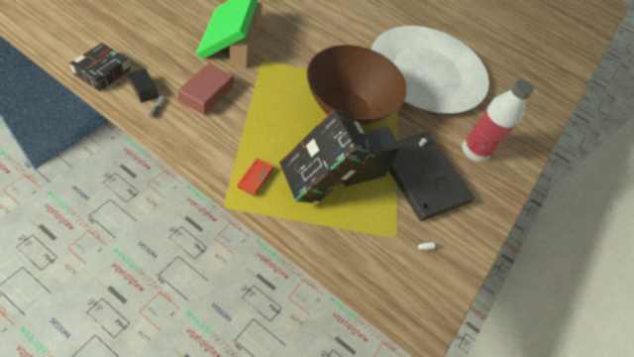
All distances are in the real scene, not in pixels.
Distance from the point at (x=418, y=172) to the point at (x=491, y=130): 0.14 m
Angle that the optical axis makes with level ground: 55°
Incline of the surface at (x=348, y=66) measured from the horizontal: 58°
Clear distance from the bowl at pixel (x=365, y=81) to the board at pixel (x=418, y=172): 0.04 m
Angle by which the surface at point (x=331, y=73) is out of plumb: 34°
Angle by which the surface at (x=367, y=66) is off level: 60°
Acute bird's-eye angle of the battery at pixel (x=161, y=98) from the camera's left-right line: 77°
